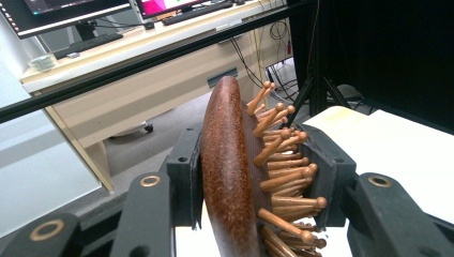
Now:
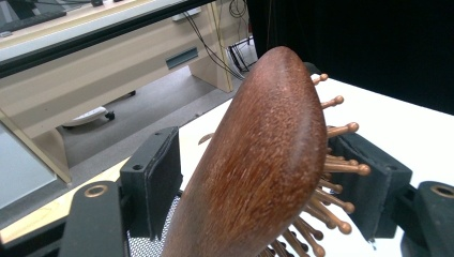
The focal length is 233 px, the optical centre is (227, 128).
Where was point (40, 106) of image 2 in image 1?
[94, 119]
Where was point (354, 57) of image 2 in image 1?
[401, 82]
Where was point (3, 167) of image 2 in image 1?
[59, 173]
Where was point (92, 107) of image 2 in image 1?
[137, 121]
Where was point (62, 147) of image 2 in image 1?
[105, 156]
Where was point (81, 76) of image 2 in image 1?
[132, 93]
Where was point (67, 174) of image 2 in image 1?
[110, 182]
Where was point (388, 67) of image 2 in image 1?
[440, 94]
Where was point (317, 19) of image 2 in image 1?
[360, 43]
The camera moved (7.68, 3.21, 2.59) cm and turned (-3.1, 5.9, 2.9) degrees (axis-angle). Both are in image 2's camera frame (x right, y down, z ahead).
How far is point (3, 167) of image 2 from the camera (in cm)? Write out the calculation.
Match in image 1: (59, 173)
Lens distortion: small
Without the rotation = (59, 173) rotated by (3.1, -5.9, -2.9) degrees = (24, 173)
Disparity in x = 24 − 3 = 21 px
Pixels from centre = 24 − 227 = -203 px
Depth = (focal length × move right − pixels from centre × move ahead) / disparity = (233 × 7.68 − (-203) × 2.59) / 21 = (1789.44 − (-525.77)) / 21 = 2315.21 / 21 = 110.2 cm
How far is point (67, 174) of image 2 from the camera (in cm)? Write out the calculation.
Match in image 1: (110, 182)
Lens distortion: small
Without the rotation = (110, 182) rotated by (3.1, -5.9, -2.9) degrees = (83, 178)
Disparity in x = 83 − 67 = 16 px
Pixels from centre = 83 − 227 = -144 px
Depth = (focal length × move right − pixels from centre × move ahead) / disparity = (233 × 7.68 − (-144) × 2.59) / 16 = (1789.44 − (-372.96)) / 16 = 2162.4 / 16 = 135.2 cm
